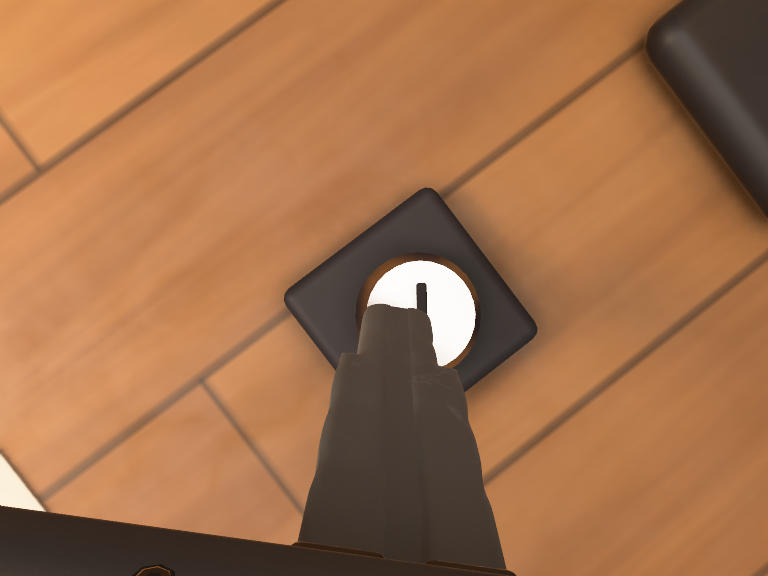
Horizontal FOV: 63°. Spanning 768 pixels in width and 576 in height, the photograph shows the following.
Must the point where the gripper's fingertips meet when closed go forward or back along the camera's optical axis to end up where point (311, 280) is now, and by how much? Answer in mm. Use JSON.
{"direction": "forward", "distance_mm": 67}

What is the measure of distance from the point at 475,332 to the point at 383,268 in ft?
0.150

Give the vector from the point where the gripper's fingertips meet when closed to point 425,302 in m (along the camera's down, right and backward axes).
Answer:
(-0.012, 0.013, -0.036)

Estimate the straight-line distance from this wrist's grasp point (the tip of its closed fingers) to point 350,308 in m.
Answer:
0.070

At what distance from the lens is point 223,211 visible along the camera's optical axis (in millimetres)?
290

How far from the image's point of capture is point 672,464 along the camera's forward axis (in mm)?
301

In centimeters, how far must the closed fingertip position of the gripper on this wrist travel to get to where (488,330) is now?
8.3

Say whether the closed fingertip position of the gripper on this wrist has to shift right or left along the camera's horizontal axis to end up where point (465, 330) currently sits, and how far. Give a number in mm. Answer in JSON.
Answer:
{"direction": "right", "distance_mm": 30}

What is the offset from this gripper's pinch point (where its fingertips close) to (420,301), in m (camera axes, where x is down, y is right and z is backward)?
(-0.012, 0.011, -0.036)

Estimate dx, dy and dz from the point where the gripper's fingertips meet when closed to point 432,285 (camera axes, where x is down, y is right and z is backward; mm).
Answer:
(-18, 16, -41)

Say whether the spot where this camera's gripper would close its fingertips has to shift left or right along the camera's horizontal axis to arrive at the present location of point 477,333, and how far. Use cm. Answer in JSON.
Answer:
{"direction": "right", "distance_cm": 3.6}

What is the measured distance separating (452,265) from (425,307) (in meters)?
0.024

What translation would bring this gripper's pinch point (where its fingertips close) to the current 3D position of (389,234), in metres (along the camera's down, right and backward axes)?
(-0.041, -0.001, -0.069)

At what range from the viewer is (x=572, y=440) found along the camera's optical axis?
0.298 m

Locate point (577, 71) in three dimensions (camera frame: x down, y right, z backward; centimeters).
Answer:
(-10.5, 9.4, -30.2)

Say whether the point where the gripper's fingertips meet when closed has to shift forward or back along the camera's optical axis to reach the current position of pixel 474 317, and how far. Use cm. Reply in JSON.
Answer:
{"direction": "forward", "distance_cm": 4.2}

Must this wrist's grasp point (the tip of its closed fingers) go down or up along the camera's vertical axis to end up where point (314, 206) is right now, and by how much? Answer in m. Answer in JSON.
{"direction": "up", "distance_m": 0.056}

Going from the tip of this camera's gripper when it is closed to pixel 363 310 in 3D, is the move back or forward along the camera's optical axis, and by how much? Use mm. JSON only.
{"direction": "forward", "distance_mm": 42}

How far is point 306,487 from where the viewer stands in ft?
0.950
